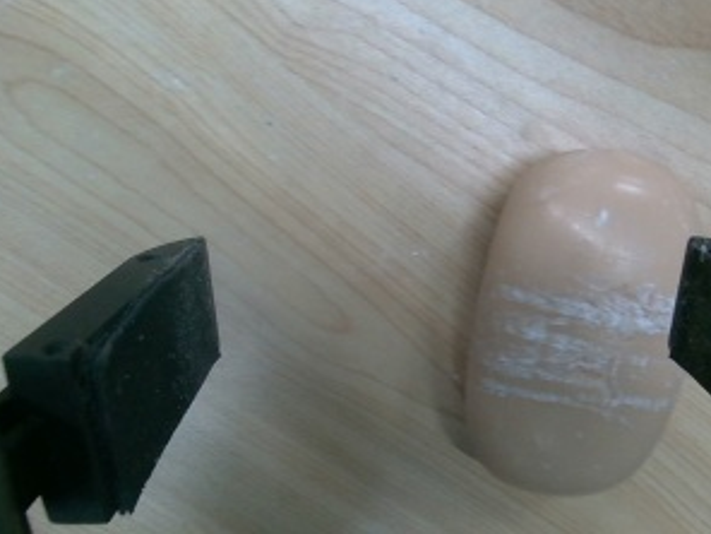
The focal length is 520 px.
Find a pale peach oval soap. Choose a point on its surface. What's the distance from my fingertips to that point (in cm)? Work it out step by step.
Where the fingertips would meet: pixel (456, 275), depth ≈ 11.2 cm
Pale peach oval soap: pixel (572, 381), depth ≈ 12.9 cm
Forward = object depth − fingertip depth = 12.9 − 11.2 = 1.7 cm
Right of the fingertips ≈ 3.0 cm
Down from the fingertips ≈ 2.7 cm
Straight-line distance = √(forward² + right² + down²) = √(1.7² + 3.0² + 2.7²) = 4.4 cm
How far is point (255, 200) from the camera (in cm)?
13.8
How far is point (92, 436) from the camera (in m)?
0.061
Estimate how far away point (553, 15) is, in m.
0.140
